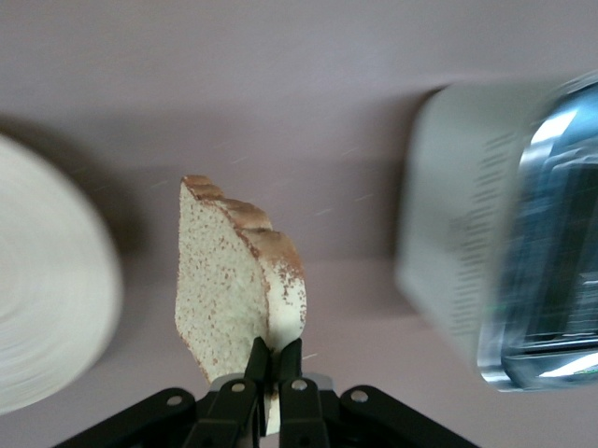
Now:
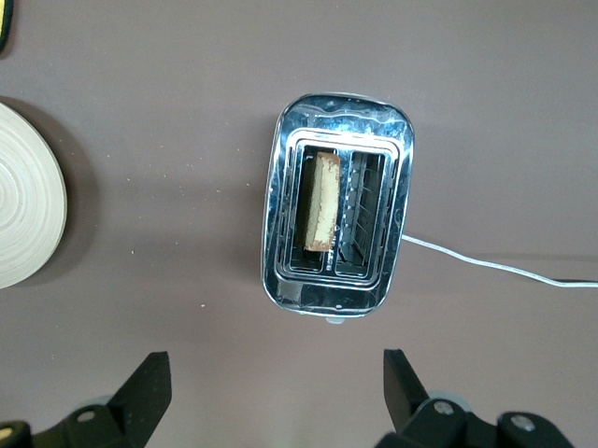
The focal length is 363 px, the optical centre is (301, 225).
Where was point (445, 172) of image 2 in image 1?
out of view
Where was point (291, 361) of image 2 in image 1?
[416, 394]
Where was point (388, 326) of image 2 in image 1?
hidden
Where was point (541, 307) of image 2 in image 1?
out of view
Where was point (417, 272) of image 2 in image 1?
hidden
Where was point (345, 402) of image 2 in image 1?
[473, 421]
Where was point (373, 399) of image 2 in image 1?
[502, 412]
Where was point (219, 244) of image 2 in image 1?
[328, 279]
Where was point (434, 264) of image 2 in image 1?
hidden
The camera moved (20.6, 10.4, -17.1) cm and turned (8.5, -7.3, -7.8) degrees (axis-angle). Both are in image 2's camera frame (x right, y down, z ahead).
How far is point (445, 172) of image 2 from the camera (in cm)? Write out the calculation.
Same point in image 1: out of view, so can't triangulate
Depth ≈ 56.3 cm
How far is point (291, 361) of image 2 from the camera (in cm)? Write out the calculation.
Same point in image 1: (416, 394)
Lens distortion: small
Without the rotation = (416, 394) rotated by (-8.5, 7.3, 7.8) degrees = (451, 496)
Disparity in x = 451 - 291 = 160 px
Pixels from centre = 451 - 301 = 150 px
Depth = (focal length * move right - pixels from centre * move ahead) / disparity = (363 * 20.6 - 150 * (-17.1)) / 160 = (7477.8 - (-2565)) / 160 = 10042.8 / 160 = 62.8 cm
